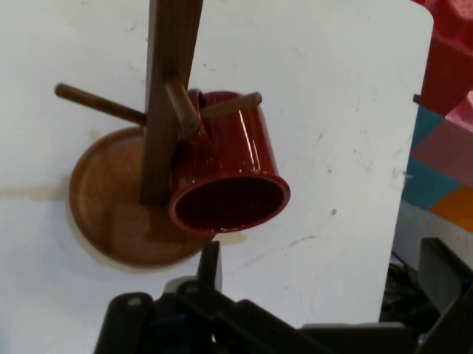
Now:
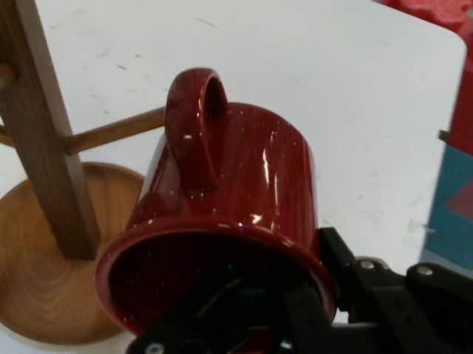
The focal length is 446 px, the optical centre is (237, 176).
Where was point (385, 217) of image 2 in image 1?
[374, 167]
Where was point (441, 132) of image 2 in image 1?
[415, 96]
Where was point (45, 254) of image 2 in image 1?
[122, 201]
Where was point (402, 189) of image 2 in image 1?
[386, 144]
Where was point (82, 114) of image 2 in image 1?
[124, 85]
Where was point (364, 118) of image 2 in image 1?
[355, 85]
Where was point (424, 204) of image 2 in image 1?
[403, 155]
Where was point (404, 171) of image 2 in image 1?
[388, 129]
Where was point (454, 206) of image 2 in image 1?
[414, 154]
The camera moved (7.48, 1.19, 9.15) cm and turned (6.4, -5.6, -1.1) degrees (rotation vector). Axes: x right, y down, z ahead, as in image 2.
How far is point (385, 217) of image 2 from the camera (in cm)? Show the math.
Match in image 1: (374, 167)
Lens distortion: small
Corrected for the turn = (374, 167) rotated by (-6.4, 5.6, 1.1) degrees = (424, 221)
Shift in x = 424 - 385 = 39 px
Pixels from centre = 424 - 237 = 187 px
Depth = (focal length * move right - pixels from centre * move ahead) / shift = (446 * 7.48 - 187 * 9.15) / 39 = (3336.08 - 1711.05) / 39 = 1625.03 / 39 = 41.7 cm
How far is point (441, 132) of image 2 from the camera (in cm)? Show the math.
Match in image 1: (415, 96)
Lens distortion: small
Corrected for the turn = (415, 96) rotated by (-6.4, 5.6, 1.1) degrees = (466, 148)
Shift in x = 466 - 441 = 25 px
Pixels from centre = 466 - 237 = 229 px
Depth = (focal length * move right - pixels from centre * move ahead) / shift = (446 * 7.48 - 229 * 9.15) / 25 = (3336.08 - 2095.35) / 25 = 1240.73 / 25 = 49.6 cm
